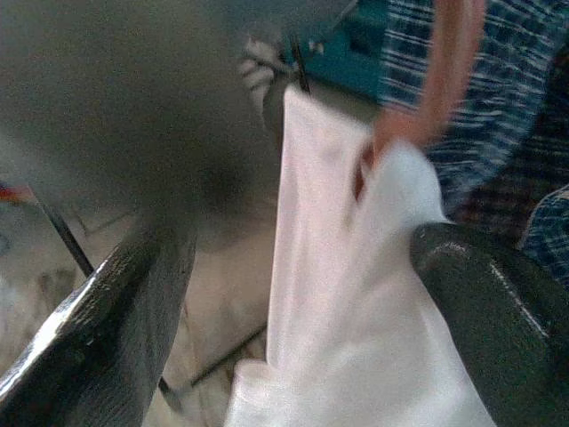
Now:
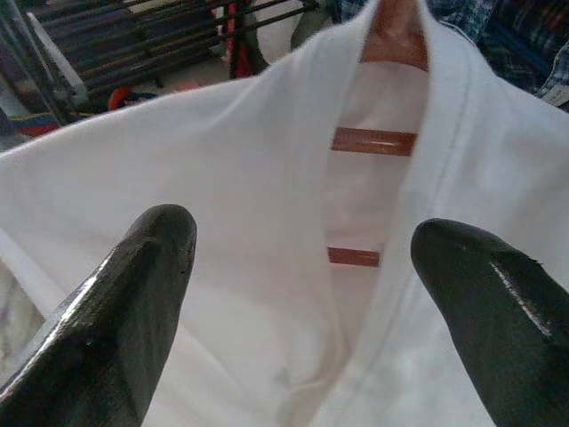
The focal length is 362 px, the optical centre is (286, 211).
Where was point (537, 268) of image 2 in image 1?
on the gripper
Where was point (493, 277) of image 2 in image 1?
on the gripper
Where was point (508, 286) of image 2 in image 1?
on the gripper
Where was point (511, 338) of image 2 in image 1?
on the gripper
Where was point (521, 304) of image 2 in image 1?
on the gripper
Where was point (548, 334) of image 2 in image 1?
on the gripper
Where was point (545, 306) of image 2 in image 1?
on the gripper
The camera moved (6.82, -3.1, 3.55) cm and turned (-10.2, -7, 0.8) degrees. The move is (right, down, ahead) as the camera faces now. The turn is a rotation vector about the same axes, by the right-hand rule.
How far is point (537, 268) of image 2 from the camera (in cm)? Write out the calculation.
In image 1: it moves with the camera, so can't triangulate
Estimated depth ~ 6.9 cm
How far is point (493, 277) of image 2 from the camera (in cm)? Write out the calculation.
In image 1: it moves with the camera, so can't triangulate
Estimated depth ~ 7.0 cm
